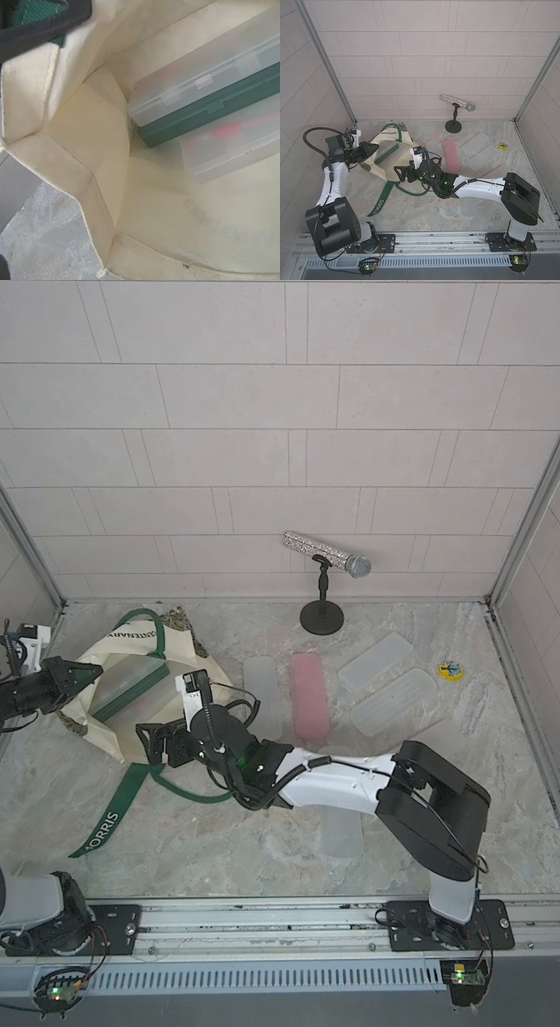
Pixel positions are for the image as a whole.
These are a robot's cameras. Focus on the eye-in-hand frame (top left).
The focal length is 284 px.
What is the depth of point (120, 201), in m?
0.264
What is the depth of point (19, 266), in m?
0.394
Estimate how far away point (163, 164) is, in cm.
33.0
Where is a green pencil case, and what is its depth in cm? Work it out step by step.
Location: (217, 73)
Edges: (202, 46), (232, 113)
Span in pixels = √((232 - 202)² + (113 - 46)²) = 73 px
True span ≈ 7.7 cm
Distance from the camera = focal length · true span / span in pixels = 284 · 7.7 / 73 = 30.0 cm
